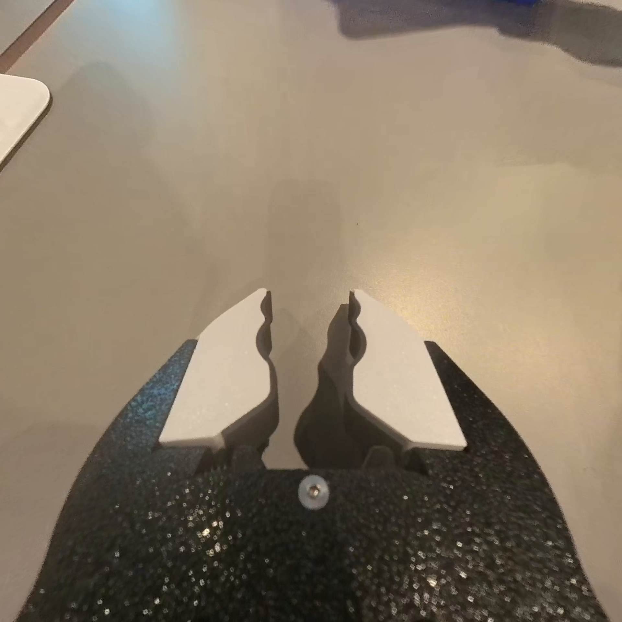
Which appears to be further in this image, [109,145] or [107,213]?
[109,145]

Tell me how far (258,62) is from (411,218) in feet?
0.657

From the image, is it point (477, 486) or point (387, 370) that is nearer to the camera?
point (477, 486)

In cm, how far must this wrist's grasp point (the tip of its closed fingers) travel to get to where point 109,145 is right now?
20.1

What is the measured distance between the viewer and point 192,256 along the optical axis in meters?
0.167

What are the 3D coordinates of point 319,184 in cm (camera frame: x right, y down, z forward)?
(0.6, -8.9, 18.4)

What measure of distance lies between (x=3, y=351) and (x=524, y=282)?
12.01 inches

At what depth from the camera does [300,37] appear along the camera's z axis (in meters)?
0.238

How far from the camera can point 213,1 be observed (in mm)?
259

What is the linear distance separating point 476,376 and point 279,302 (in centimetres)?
11.6

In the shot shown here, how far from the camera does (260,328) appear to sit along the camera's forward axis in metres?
0.099

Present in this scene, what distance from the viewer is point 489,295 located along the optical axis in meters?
0.154

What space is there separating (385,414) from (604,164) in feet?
0.835

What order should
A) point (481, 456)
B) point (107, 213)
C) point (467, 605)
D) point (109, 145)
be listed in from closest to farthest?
point (467, 605) < point (481, 456) < point (107, 213) < point (109, 145)

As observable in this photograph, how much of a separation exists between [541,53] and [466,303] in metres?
0.250

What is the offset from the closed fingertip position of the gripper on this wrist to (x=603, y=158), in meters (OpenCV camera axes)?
(0.206, -0.099, 0.041)

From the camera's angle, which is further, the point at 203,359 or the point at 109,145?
the point at 109,145

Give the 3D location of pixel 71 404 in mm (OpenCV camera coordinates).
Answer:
(-127, 49, 139)

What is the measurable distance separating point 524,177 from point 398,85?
0.408ft

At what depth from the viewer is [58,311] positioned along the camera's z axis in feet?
0.511

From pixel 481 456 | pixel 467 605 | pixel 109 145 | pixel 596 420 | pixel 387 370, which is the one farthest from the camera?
pixel 109 145

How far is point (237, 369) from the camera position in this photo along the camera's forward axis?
3.20 inches

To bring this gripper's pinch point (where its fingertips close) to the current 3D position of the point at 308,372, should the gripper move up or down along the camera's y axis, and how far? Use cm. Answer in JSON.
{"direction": "down", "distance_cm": 4.2}

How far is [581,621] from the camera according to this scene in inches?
1.53

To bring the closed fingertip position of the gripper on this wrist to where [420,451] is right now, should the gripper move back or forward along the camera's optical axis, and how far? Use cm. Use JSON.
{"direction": "back", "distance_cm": 8.3}

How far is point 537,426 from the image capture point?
0.429 ft

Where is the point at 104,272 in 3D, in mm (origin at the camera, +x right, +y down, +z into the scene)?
(-129, -24, 164)
